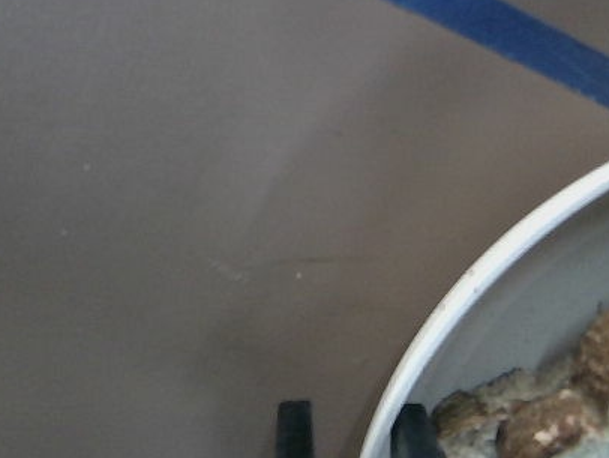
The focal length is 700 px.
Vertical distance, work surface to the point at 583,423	0.033 metres
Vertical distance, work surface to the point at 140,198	0.000 metres
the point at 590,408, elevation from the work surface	0.032 metres
